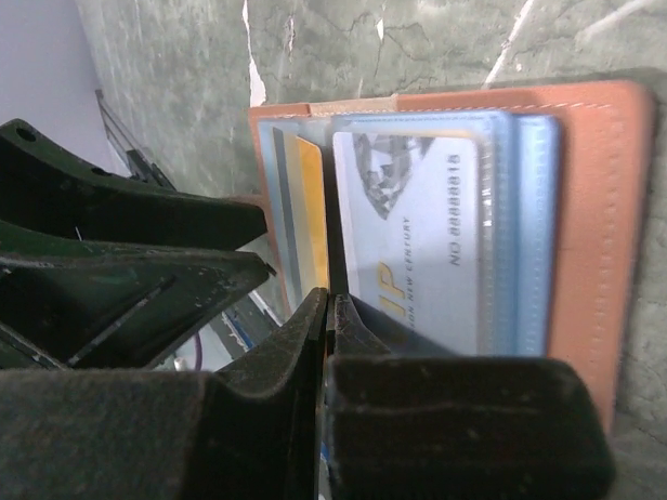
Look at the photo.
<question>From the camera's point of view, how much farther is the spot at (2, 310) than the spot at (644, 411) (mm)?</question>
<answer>73</answer>
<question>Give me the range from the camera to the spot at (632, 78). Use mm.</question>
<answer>67</answer>
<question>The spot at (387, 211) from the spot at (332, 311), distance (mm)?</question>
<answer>32</answer>
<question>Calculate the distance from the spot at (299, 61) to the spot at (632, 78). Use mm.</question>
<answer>109</answer>
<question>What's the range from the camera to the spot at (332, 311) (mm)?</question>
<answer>121</answer>
